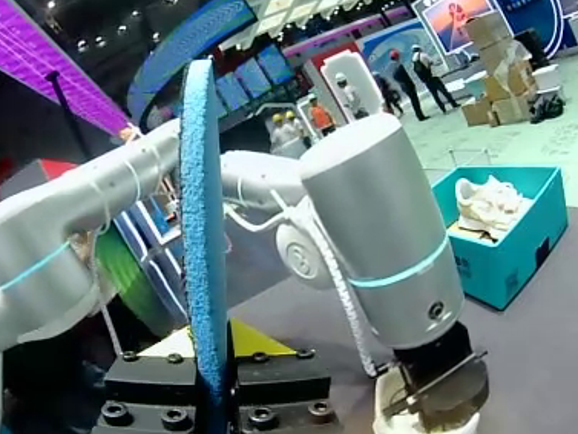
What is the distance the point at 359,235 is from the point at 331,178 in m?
0.045

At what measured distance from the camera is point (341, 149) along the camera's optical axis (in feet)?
0.738

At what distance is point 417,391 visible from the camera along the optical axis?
264mm

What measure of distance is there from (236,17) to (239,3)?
0.363m

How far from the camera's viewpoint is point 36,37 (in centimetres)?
435.8

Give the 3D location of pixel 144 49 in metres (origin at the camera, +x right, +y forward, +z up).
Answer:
(-3.234, 6.385, 3.988)

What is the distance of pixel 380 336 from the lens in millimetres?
266

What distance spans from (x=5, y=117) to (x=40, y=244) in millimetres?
7641

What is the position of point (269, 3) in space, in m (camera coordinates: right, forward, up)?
(-0.243, 7.099, 5.458)

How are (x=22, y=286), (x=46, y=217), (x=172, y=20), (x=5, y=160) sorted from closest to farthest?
(x=22, y=286) < (x=46, y=217) < (x=5, y=160) < (x=172, y=20)

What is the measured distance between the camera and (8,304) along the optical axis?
0.935ft

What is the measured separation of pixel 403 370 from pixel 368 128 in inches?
9.09

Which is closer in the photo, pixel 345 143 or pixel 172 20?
pixel 345 143

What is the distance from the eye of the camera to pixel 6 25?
140.18 inches

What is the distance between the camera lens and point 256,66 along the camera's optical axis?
7456 millimetres

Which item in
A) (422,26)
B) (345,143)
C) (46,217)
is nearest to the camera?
(345,143)

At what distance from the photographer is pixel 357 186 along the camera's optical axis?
223mm

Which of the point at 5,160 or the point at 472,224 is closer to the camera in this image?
the point at 472,224

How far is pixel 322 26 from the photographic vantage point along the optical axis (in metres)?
7.918

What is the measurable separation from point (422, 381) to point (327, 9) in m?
9.648

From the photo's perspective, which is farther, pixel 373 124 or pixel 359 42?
pixel 359 42

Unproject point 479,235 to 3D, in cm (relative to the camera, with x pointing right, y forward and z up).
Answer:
(49.8, 73.8, -5.1)

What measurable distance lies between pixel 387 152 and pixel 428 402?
8.88 inches
